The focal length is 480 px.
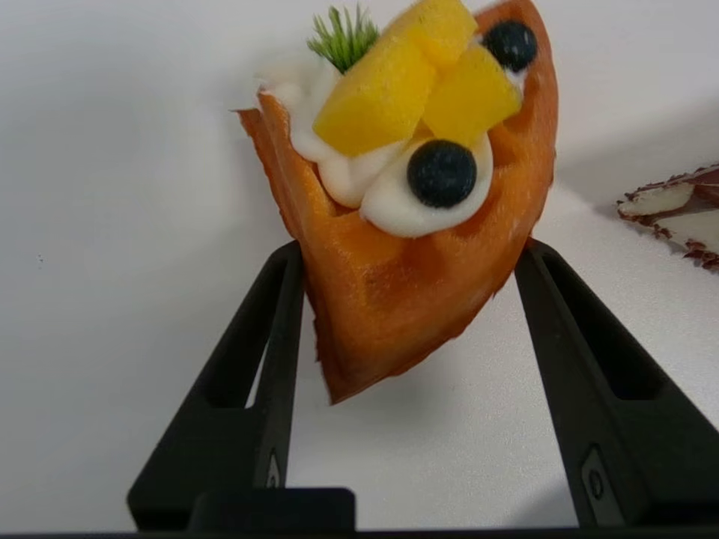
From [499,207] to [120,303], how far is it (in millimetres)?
125

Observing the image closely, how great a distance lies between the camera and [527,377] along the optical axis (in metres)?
0.155

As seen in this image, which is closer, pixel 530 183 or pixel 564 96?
pixel 530 183

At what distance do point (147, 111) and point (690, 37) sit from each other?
186 mm

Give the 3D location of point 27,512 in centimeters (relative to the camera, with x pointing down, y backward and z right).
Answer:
(7.9, -15.9, -10.8)

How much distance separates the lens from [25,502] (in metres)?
0.159

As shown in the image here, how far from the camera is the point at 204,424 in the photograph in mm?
80

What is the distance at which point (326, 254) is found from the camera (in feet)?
0.372

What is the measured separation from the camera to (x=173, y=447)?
3.00 inches

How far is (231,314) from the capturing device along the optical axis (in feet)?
0.526

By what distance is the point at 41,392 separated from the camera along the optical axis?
0.161m

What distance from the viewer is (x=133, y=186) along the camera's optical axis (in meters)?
0.165

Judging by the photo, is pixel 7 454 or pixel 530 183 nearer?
pixel 530 183

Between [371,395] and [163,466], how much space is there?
0.091 metres

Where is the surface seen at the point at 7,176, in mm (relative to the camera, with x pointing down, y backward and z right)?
(-31, -167, -118)

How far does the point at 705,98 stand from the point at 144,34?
0.629 feet

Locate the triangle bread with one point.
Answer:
[401, 292]

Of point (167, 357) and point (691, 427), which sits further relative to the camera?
point (167, 357)
